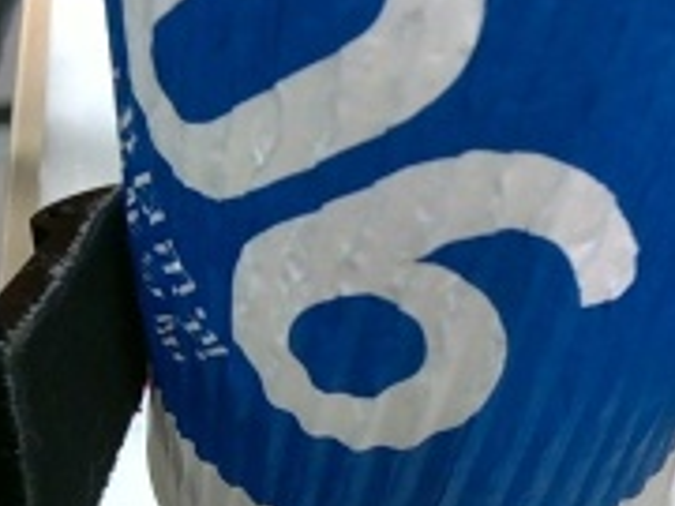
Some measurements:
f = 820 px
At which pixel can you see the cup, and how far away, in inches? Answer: (421, 204), 2.5in
